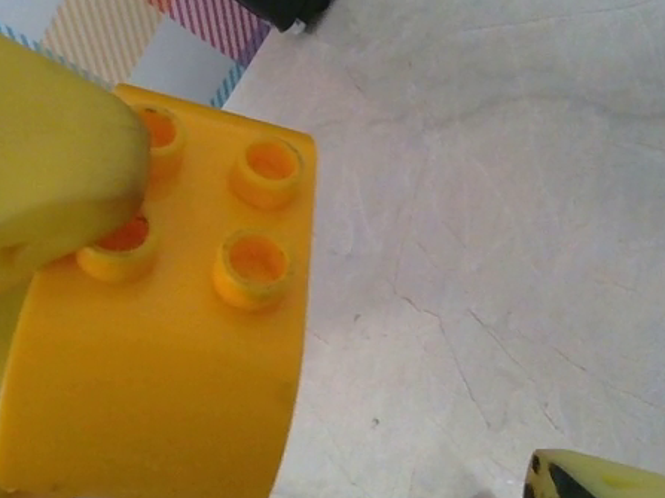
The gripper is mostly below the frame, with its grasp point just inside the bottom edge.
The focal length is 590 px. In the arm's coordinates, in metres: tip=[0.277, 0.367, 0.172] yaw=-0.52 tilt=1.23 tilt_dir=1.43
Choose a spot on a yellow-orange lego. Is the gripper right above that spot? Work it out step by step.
Yellow-orange lego: pixel (159, 341)
Spot straight below the gripper: (295, 480)
Offset right in the picture ≈ 0.019 m (measured in the arm's xy plane; from this camera angle, the point appears left of the landing spot)
Offset up in the picture ≈ 0.004 m
Picture right, in the arm's axes = (cos(yaw), sin(yaw)) = (cos(-0.52), sin(-0.52)) = (0.868, -0.497)
Picture up, in the arm's axes = (-sin(yaw), cos(yaw)) = (0.497, 0.868)
Move = offset right · picture right + offset up · picture up = 0.019 · (0.868, -0.497) + 0.004 · (0.497, 0.868) = (0.018, -0.006) m
New position = tip + move = (0.277, 0.367) + (0.018, -0.006) = (0.295, 0.361) m
Length of the move = √(0.018² + (-0.006)²) = 0.019 m
Lined up (within 0.02 m)? 0.019 < 0.02, so yes
